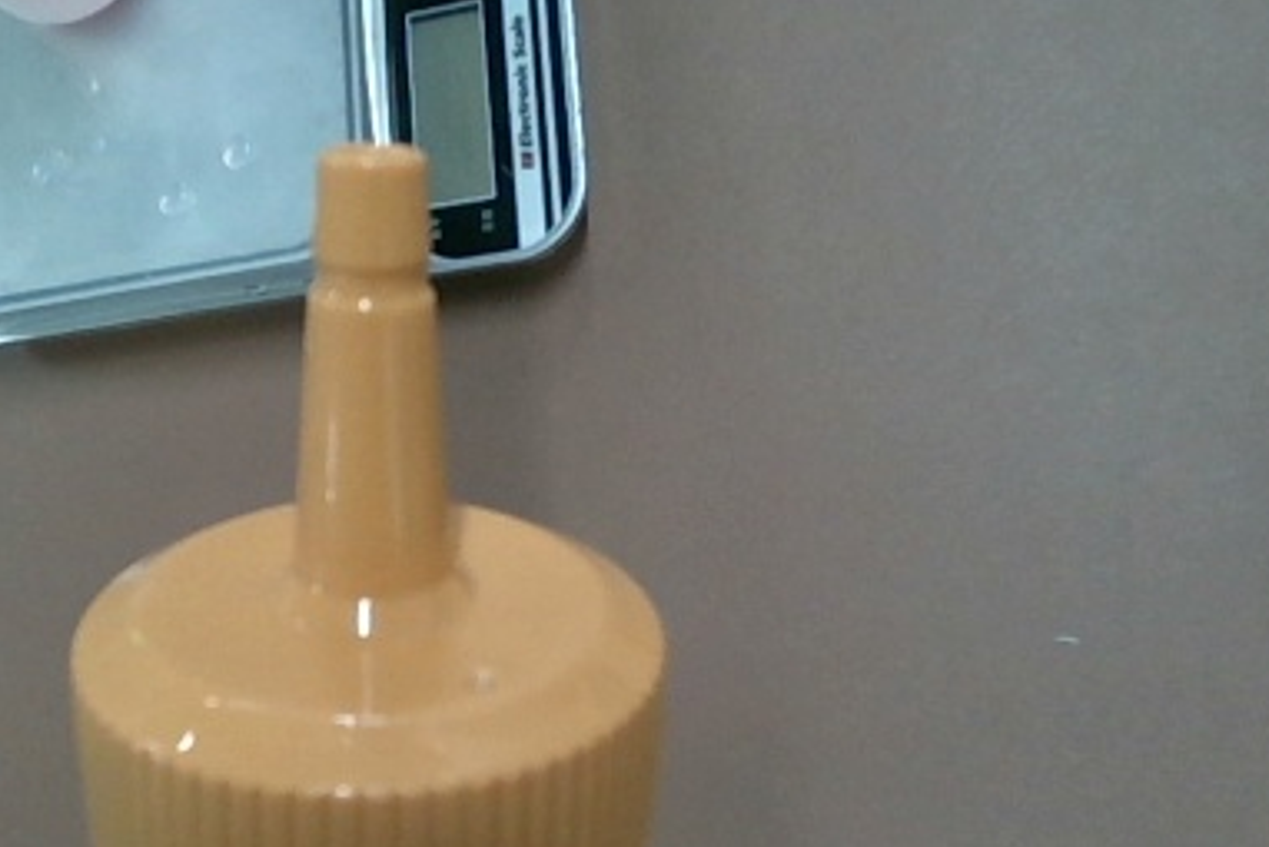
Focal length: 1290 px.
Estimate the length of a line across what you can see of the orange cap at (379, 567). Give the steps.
Real size ≈ 3.9 cm
Edges: (174, 548), (643, 593)
Apparent size = √((643 - 174)² + (593 - 548)²) = 471 px
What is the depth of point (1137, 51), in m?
0.309
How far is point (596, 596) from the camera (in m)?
0.106
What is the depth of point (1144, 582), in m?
0.301
